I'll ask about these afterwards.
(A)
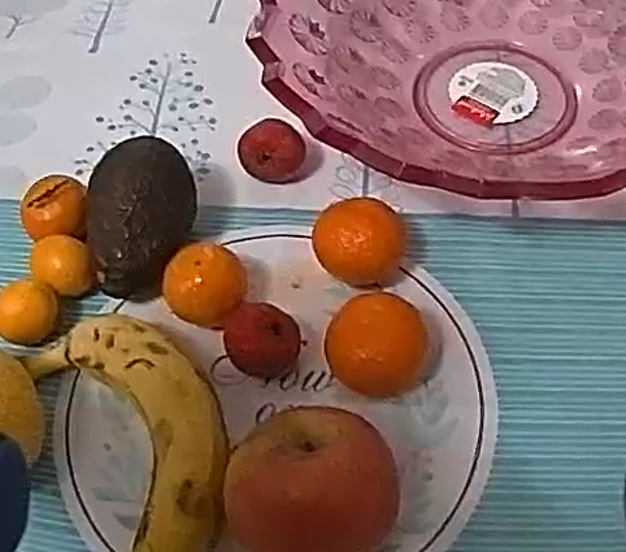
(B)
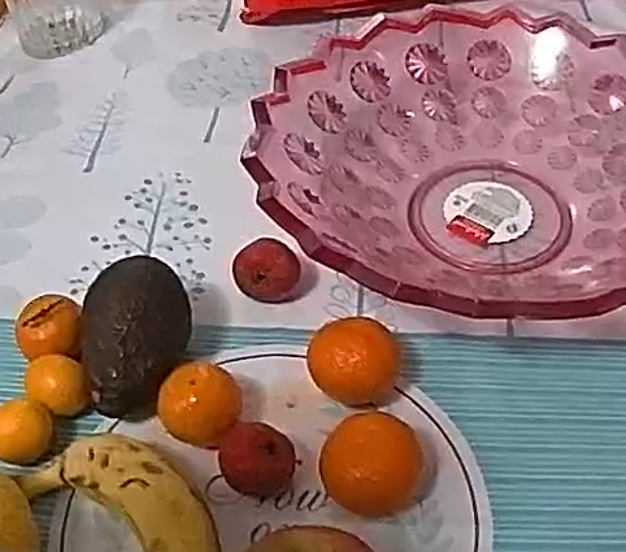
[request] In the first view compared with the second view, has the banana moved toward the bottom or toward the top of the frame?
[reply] Toward the top.
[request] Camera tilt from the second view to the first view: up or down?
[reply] Down.
